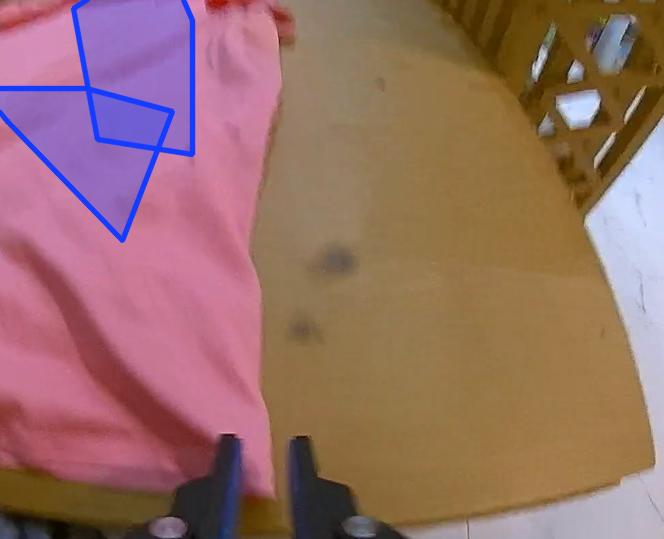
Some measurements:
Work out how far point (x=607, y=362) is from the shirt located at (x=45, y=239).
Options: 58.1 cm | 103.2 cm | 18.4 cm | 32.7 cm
32.7 cm
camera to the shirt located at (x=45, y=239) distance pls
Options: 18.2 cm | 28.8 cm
18.2 cm
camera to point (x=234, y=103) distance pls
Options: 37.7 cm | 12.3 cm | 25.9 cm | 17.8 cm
25.9 cm
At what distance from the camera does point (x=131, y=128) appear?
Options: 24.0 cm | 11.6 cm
24.0 cm
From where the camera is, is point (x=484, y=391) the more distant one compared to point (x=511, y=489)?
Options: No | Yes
Yes
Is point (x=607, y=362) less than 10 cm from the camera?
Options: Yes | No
No
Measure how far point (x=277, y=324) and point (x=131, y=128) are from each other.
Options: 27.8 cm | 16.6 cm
16.6 cm
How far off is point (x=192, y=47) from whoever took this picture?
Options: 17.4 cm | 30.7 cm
30.7 cm
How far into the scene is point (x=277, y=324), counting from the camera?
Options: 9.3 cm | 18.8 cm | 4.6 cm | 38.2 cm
18.8 cm
